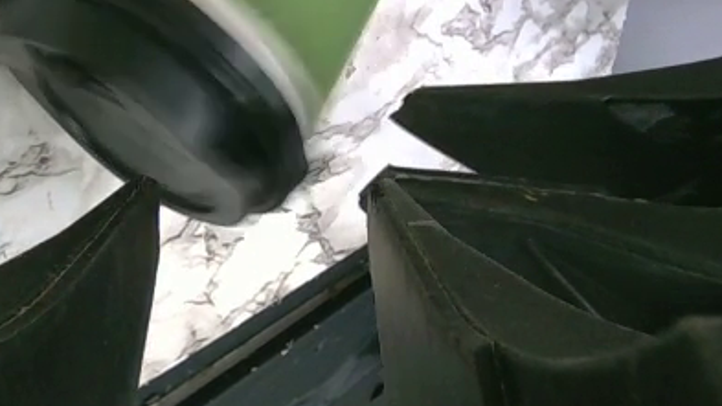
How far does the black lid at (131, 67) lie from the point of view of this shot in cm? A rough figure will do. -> ~14 centimetres
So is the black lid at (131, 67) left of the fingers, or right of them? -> left
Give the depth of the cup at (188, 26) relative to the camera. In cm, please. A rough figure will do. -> ~15 centimetres
